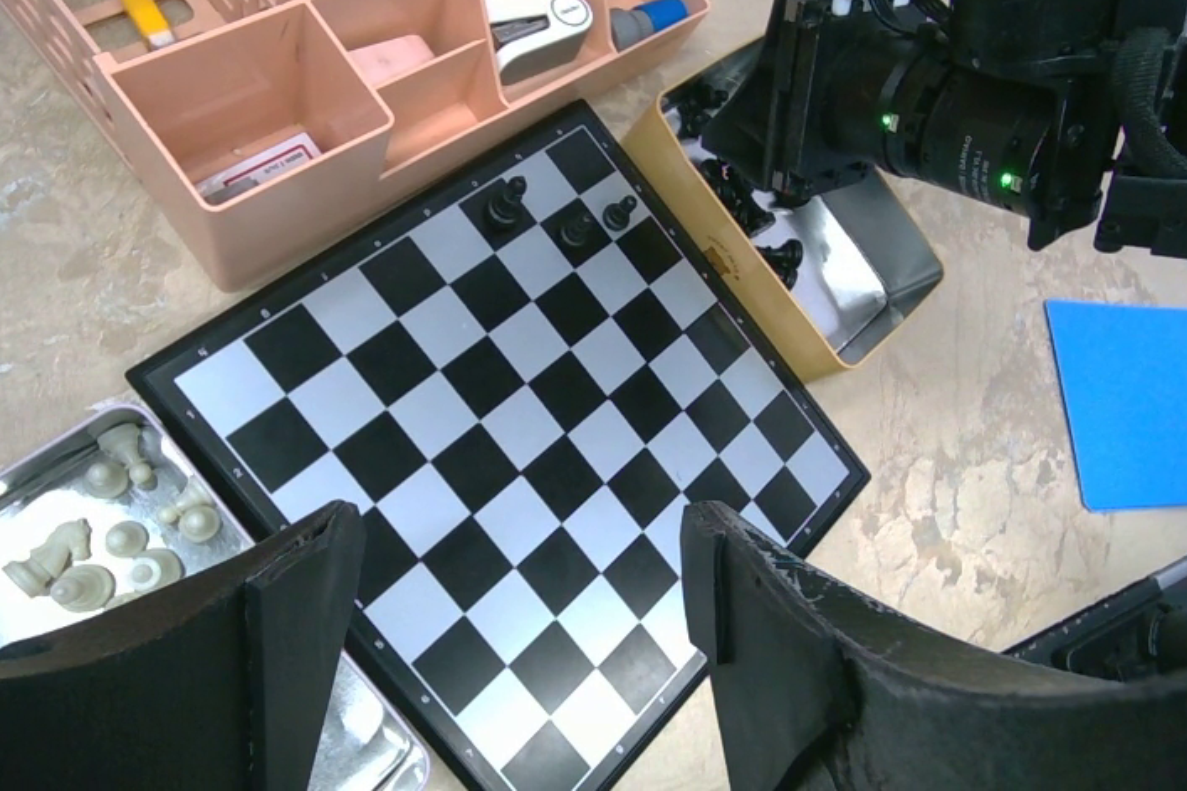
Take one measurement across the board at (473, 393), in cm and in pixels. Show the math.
Actual size: about 27.9 cm
Opposite edges: (352, 235), (694, 682)
Size in the image = sqrt((694 - 352)^2 + (682 - 235)^2) = 563 px
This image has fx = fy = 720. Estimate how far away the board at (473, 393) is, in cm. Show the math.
Depth = focal length * actual size / size in the image = 720 * 27.9 / 563 = 35.7 cm
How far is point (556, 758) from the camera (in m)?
0.33
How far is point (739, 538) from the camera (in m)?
0.12
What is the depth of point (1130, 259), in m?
0.60
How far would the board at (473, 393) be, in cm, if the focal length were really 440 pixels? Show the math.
Depth = focal length * actual size / size in the image = 440 * 27.9 / 563 = 21.8 cm
